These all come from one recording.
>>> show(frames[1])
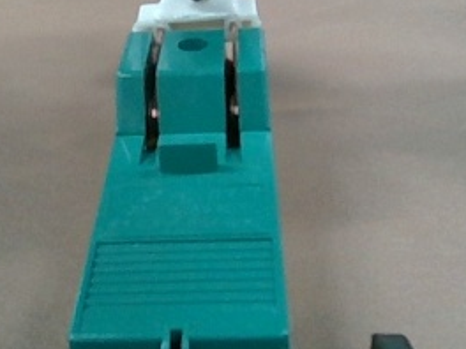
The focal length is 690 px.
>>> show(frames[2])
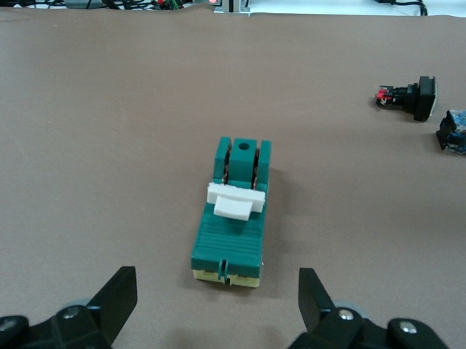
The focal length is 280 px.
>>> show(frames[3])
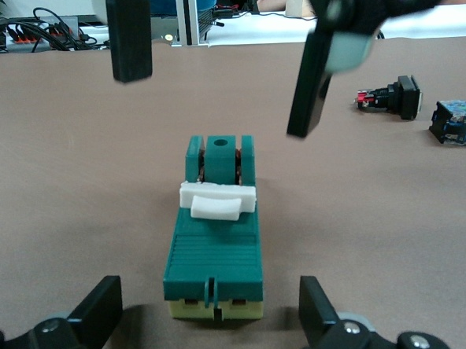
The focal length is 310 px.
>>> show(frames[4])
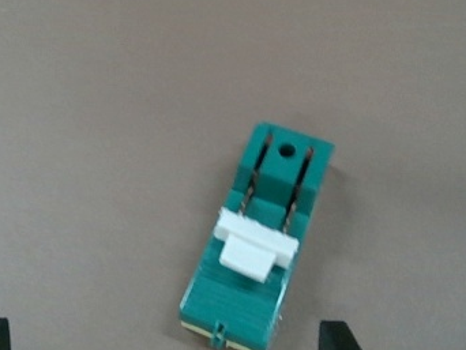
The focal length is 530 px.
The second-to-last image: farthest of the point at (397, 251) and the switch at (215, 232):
point at (397, 251)
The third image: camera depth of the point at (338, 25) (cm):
11.9
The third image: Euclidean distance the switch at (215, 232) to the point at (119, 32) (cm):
11.2
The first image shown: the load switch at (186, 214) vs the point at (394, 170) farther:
point at (394, 170)
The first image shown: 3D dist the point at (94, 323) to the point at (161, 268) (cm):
1.8
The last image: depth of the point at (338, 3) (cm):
38.7
